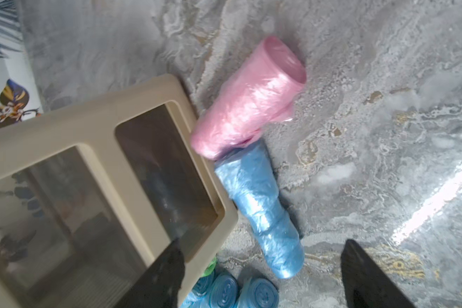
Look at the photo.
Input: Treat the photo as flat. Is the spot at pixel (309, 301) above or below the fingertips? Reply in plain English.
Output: In the photo, the spot at pixel (309, 301) is below the fingertips.
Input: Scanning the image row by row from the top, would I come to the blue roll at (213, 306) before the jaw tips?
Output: No.
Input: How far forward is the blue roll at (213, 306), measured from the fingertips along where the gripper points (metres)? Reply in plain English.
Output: 0.101m.
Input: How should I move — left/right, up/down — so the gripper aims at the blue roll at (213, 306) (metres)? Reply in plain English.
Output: 0.065m to the left and 0.233m down.
